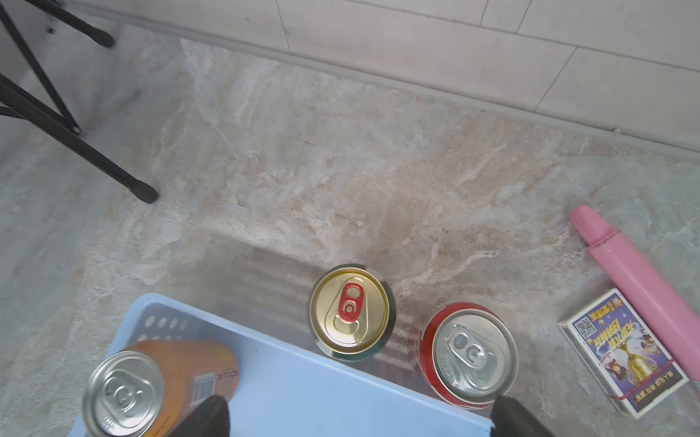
Is pixel (x=630, y=318) located more distant from the camera compared to pixel (x=508, y=338)? Yes or no?

Yes.

Pixel (x=60, y=222) and pixel (x=336, y=303): which one is nearer to the camera? Reply in plain English.

I'd say pixel (x=336, y=303).

Tell me the distance from the viewpoint to pixel (x=372, y=147). (in m) Reply in plain English.

Estimated at 0.387m.

Report the depth value at pixel (x=543, y=0). (in m) Reply in plain English.

About 0.273m from the camera.

Could you tell me how far apart pixel (x=508, y=338) and pixel (x=60, y=222) really are in m? Reply in plain English.

Roughly 0.504m.

Determine whether pixel (x=606, y=66) is positioned at a distance of less than 0.12m from the camera. Yes or no?

No.

